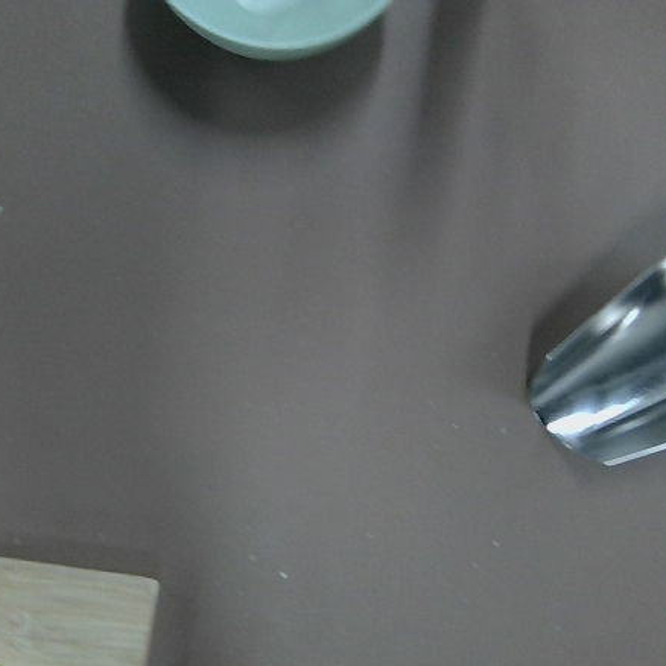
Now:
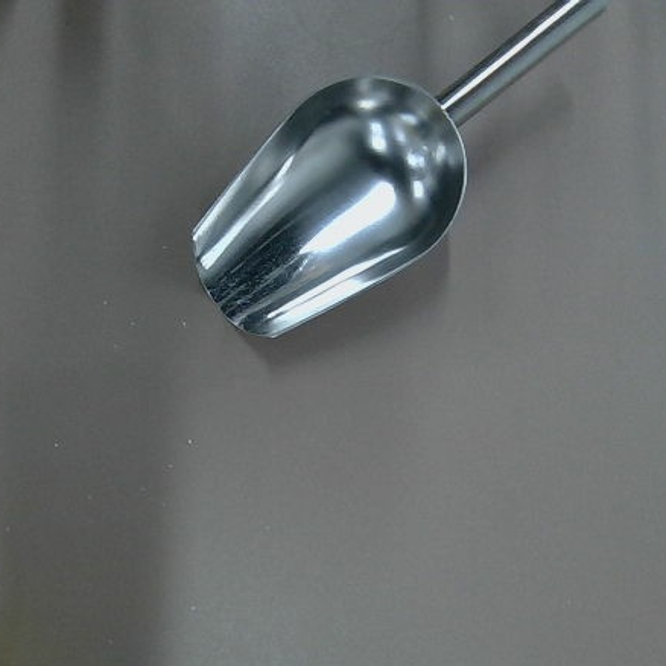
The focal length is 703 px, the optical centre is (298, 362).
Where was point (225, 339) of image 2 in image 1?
[541, 449]
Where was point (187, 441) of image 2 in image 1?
[498, 547]
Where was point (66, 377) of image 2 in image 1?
[390, 476]
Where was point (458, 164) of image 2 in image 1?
out of view
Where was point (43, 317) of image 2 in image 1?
[373, 414]
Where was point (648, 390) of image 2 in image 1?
out of view
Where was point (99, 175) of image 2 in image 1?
[441, 279]
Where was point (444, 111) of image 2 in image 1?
out of view
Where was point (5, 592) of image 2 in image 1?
out of view
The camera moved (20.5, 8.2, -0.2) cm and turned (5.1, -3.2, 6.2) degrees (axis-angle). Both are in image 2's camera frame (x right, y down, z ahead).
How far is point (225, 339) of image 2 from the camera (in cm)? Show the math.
Same point in image 1: (541, 449)
Lens distortion: small
With the camera's turn undone = (541, 449) rotated by (-5.1, 3.2, -6.2) degrees = (601, 486)
Shift in x = 601 − 225 = 376 px
Pixels from centre = 601 − 298 = 303 px
Depth = (focal length × move right − pixels from centre × move ahead) ÷ shift = (703 × 20.5 − 303 × (-0.2)) ÷ 376 = (14411.5 − (-60.6)) ÷ 376 = 14472.1 ÷ 376 = 38.5 cm
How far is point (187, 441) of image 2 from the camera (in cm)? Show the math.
Same point in image 1: (498, 547)
Lens distortion: small
With the camera's turn undone = (498, 547) rotated by (-5.1, 3.2, -6.2) degrees = (571, 594)
Shift in x = 571 − 187 = 384 px
Pixels from centre = 571 − 298 = 273 px
Depth = (focal length × move right − pixels from centre × move ahead) ÷ shift = (703 × 20.5 − 273 × (-0.2)) ÷ 384 = (14411.5 − (-54.6)) ÷ 384 = 14466.1 ÷ 384 = 37.7 cm
